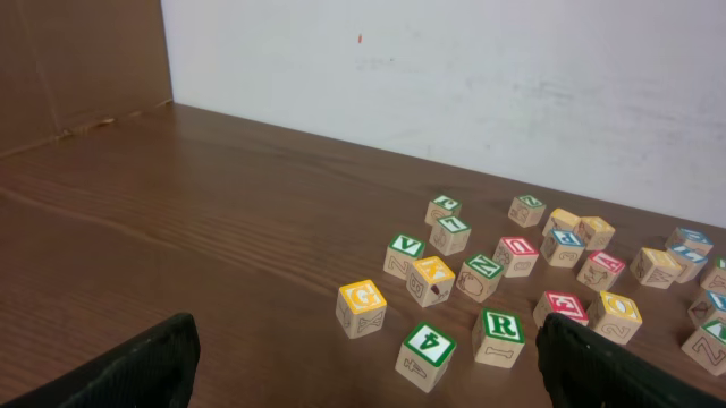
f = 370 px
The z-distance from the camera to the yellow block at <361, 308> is 0.281 m.
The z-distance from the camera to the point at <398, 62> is 0.565 m.
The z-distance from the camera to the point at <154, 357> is 0.076 m.
